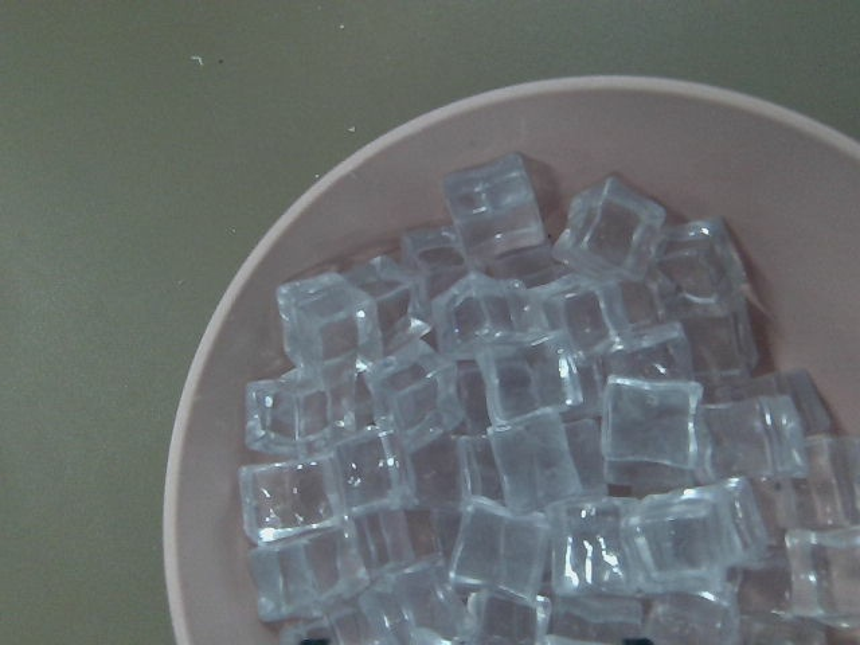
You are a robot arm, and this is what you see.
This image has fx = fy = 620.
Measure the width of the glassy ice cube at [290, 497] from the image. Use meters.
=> 0.027 m
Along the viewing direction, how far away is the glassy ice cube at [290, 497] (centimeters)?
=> 17.1 cm
